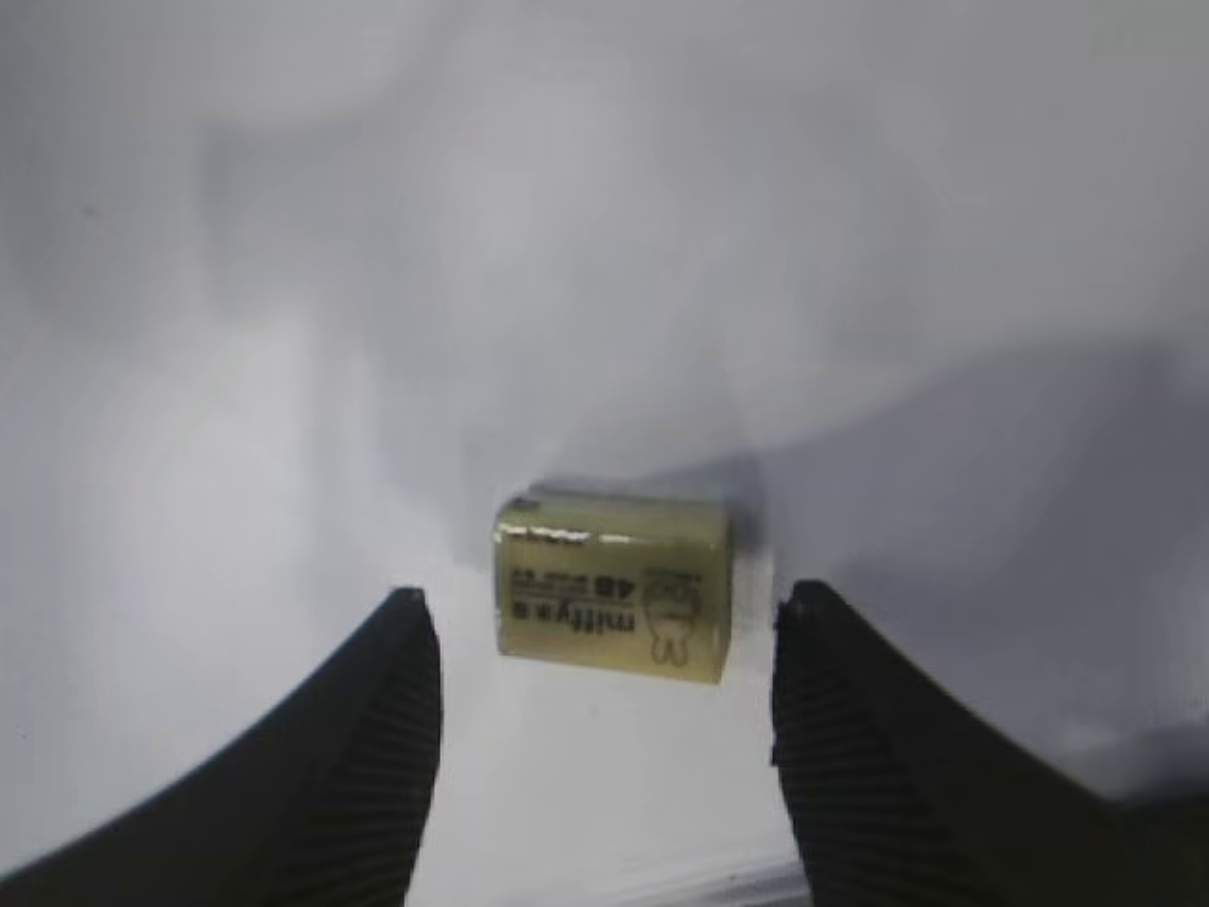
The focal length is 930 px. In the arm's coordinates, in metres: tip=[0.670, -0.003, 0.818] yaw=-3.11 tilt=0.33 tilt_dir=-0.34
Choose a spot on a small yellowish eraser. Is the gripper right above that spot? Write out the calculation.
Small yellowish eraser: pixel (616, 588)
Where the gripper would land: (599, 611)
Offset right in the image ≈ 0.004 m
Offset up in the image ≈ 0.008 m
Image right, in the arm's axes = (cos(yaw), sin(yaw)) = (cos(-3.11), sin(-3.11)) = (-1.000, -0.032)
Image up, in the arm's axes = (-sin(yaw), cos(yaw)) = (0.032, -1.000)
Move = offset right · image right + offset up · image up = 0.004 · (-1.000, -0.032) + 0.008 · (0.032, -1.000) = (-0.004, -0.008) m
Target = tip + move = (0.670, -0.003) + (-0.004, -0.008) = (0.666, -0.011) m
Length of the move = √((-0.004)² + (-0.008)²) = 0.009 m
Lined up (within 0.02 m)? 0.009 < 0.02, so yes
